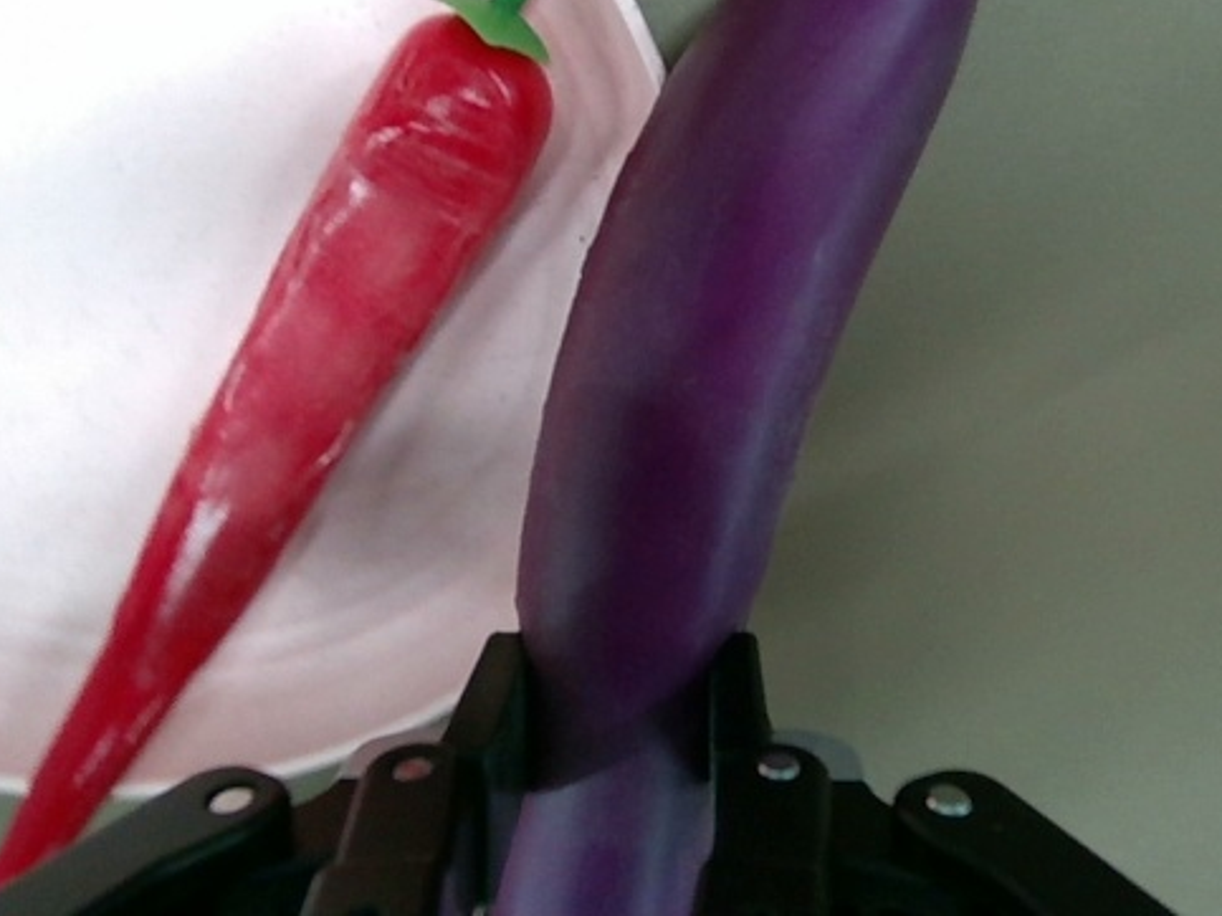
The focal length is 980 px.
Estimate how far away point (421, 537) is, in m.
0.196
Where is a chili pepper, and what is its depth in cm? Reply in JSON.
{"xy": [433, 158], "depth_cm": 16.7}
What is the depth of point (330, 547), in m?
0.194
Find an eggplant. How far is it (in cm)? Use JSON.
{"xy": [777, 150], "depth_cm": 13.3}
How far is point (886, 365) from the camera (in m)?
0.211
